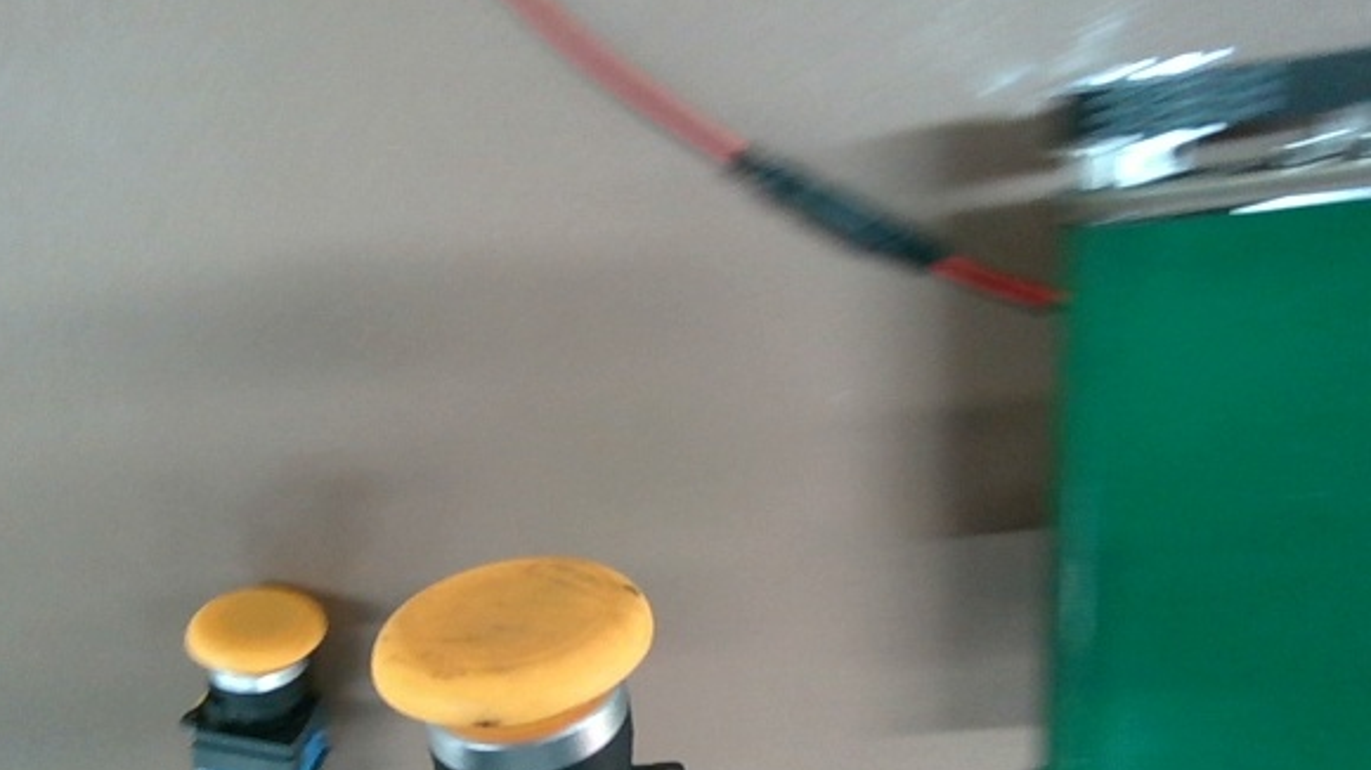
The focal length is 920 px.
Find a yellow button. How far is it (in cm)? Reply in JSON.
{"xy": [516, 643], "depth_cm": 13.1}
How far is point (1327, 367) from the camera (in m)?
0.18
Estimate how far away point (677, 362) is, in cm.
26.0
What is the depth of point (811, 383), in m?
0.26
